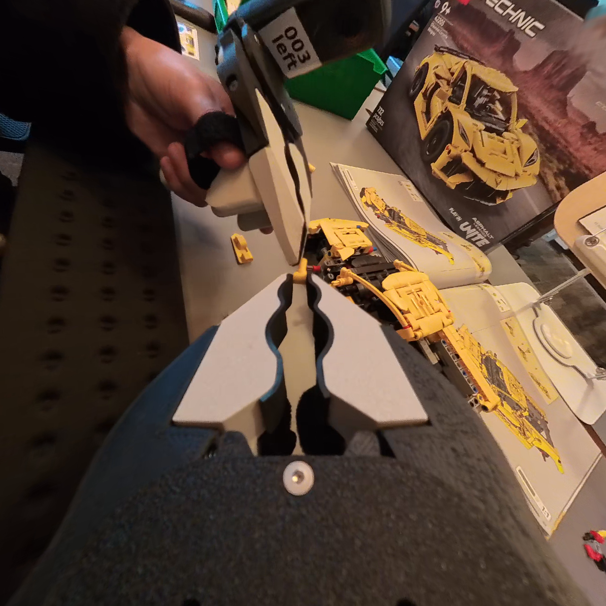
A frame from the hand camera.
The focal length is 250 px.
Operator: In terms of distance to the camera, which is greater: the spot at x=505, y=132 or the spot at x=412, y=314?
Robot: spot at x=505, y=132
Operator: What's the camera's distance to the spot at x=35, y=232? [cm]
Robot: 16.7
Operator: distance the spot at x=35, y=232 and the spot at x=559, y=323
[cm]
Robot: 71.5
